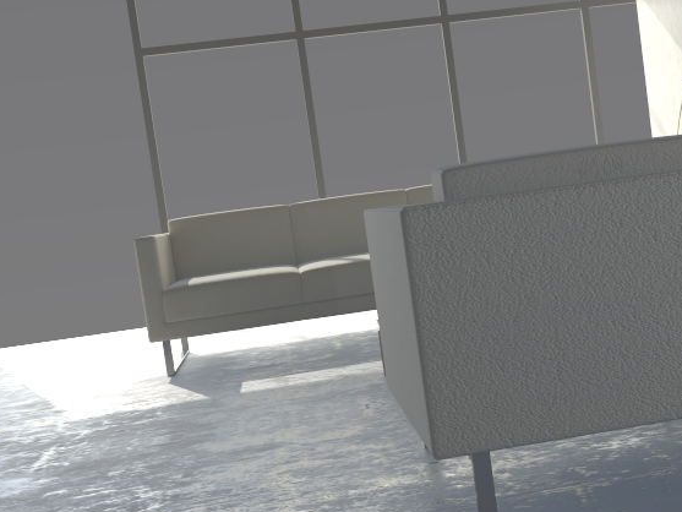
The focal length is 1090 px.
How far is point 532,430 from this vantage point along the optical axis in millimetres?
1859

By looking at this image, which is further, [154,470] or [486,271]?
[154,470]

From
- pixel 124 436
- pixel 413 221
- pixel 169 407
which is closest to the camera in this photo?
pixel 413 221

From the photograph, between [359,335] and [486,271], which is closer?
[486,271]

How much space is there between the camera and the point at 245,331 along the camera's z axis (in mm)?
6038

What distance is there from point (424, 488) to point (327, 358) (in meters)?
2.22

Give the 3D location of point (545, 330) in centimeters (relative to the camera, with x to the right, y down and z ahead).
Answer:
(35, 13, 185)

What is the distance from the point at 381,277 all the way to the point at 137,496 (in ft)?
2.61

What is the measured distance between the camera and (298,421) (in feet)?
10.5

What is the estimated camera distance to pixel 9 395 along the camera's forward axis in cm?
478

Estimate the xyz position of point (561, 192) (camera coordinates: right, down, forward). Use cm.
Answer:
(38, -11, 185)

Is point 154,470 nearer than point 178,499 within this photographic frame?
No

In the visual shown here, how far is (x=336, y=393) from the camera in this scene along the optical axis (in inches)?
142

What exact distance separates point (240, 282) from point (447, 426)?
9.28ft

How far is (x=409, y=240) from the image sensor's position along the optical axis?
6.02 feet

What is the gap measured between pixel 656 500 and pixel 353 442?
3.39 feet

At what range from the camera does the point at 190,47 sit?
7083 millimetres

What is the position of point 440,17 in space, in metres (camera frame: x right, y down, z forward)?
(0.66, -1.57, 7.17)

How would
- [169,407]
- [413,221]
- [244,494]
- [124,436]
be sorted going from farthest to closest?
[169,407] → [124,436] → [244,494] → [413,221]

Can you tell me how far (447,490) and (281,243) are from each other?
308cm

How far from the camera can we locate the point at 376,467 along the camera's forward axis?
2517 mm

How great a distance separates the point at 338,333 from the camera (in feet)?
17.4

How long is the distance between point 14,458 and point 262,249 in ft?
6.87
